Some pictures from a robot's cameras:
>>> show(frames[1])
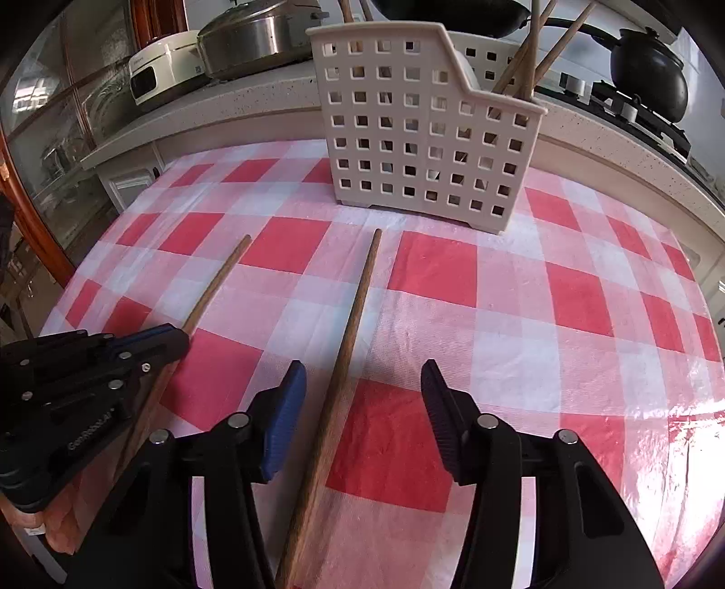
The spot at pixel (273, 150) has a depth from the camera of 32.2 centimeters.
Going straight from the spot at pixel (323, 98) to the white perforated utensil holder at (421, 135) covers 7.1 centimeters.
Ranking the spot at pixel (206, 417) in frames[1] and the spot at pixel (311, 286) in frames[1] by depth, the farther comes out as the spot at pixel (311, 286) in frames[1].
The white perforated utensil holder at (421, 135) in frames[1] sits 15.6 centimeters from the camera.
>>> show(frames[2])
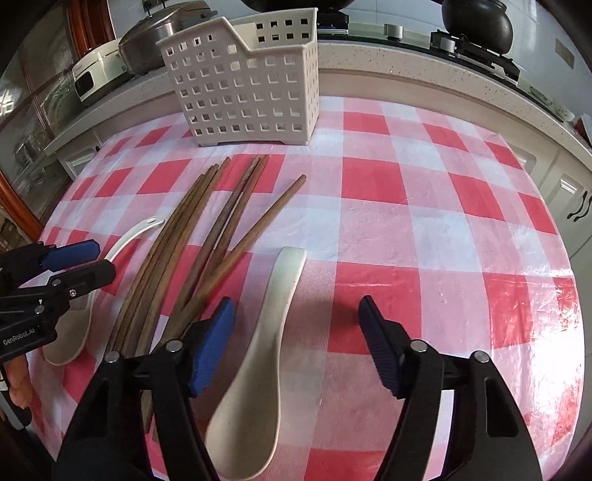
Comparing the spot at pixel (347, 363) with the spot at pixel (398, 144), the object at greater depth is the spot at pixel (398, 144).
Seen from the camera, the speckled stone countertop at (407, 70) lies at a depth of 21.7 centimeters.
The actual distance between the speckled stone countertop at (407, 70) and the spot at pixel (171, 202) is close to 33.8 centimeters.
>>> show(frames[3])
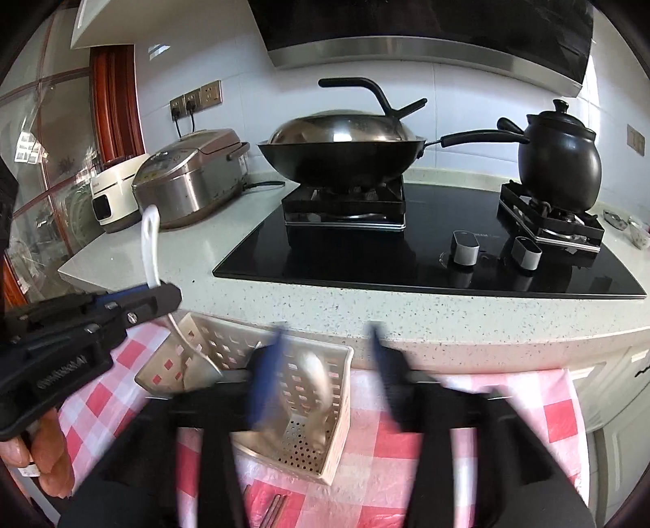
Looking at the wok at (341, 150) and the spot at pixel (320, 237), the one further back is the spot at pixel (320, 237).
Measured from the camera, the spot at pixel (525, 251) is 25.4 centimeters away.
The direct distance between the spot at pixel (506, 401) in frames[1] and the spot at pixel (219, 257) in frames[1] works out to 22.2 centimeters.
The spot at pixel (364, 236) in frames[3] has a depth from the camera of 39.2 centimeters.
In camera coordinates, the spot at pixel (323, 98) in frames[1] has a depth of 15.1 centimeters.
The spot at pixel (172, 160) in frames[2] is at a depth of 24.1 centimeters.
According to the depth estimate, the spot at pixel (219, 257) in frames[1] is 20.1 centimeters from the camera.
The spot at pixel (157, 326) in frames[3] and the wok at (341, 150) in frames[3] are 44.3 centimeters apart.
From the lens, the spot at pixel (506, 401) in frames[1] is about 12.5 centimeters away.
